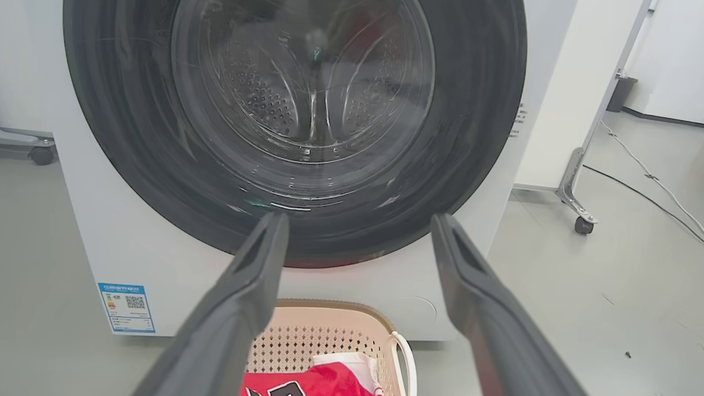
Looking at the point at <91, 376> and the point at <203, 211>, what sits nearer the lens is the point at <203, 211>.
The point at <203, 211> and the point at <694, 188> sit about 1.991 metres from each other.
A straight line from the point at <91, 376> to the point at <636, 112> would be 3.327 metres long.
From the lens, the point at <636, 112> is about 2.537 metres away.
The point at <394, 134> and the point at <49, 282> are 0.711 metres apart.
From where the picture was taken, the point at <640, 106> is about 2.493 metres away.
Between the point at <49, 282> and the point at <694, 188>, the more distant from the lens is the point at <694, 188>.
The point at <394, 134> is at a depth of 0.466 metres.
